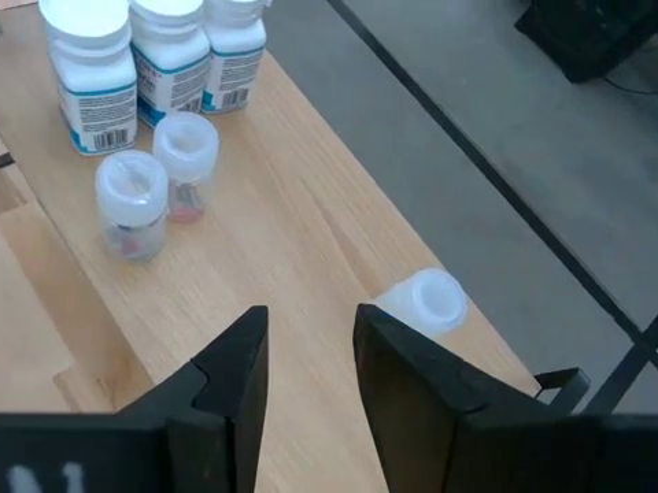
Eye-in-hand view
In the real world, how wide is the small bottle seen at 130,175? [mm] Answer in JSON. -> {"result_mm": 30}
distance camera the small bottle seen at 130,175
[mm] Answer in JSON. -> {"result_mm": 196}
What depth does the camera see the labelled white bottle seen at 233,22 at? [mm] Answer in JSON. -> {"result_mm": 248}
